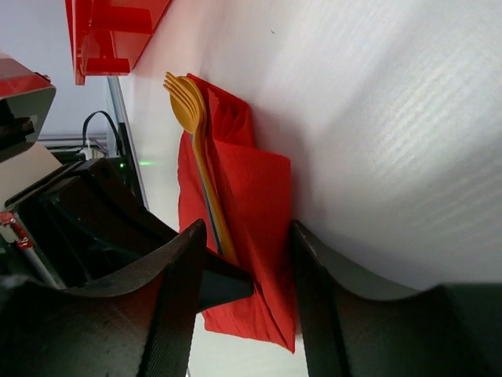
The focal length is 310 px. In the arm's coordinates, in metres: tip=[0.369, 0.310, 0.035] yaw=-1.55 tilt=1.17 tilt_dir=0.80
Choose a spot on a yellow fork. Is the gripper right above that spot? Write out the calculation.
Yellow fork: at (188, 102)
Where the gripper would land: (254, 224)
Error right in the image ≈ -0.113 m
Error up in the image ≈ 0.069 m
Image right, in the arm's axes = (cos(yaw), sin(yaw)) = (cos(-1.55), sin(-1.55)) = (0.021, -1.000)
Image up, in the arm's axes = (-sin(yaw), cos(yaw)) = (1.000, 0.021)
Move = error right * image right + error up * image up = -0.113 * (0.021, -1.000) + 0.069 * (1.000, 0.021) = (0.067, 0.114) m
New position = tip + move = (0.369, 0.310) + (0.067, 0.114) = (0.436, 0.424) m
Length of the move = sqrt(0.067^2 + 0.114^2) = 0.132 m
Lined up (within 0.02 m)? 0.132 >= 0.02, so no
